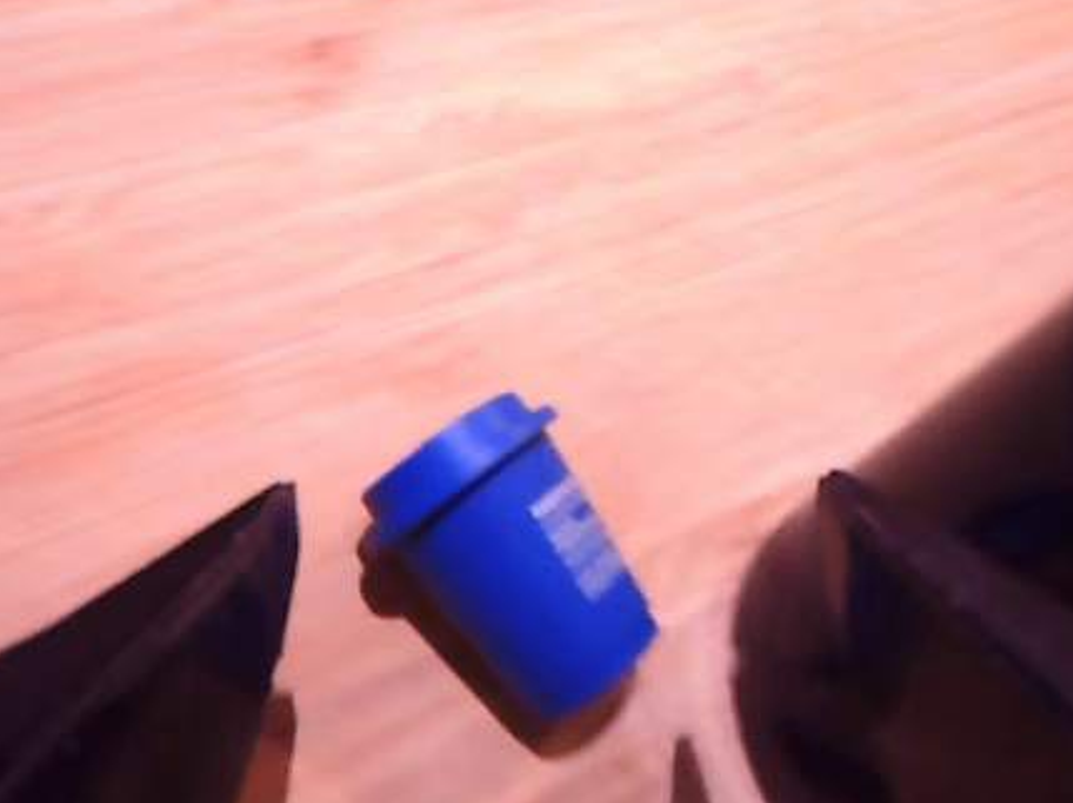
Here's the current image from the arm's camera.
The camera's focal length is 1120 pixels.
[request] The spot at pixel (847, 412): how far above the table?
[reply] It's 0.000 m up.
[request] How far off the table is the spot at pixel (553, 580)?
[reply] It's 0.031 m up.
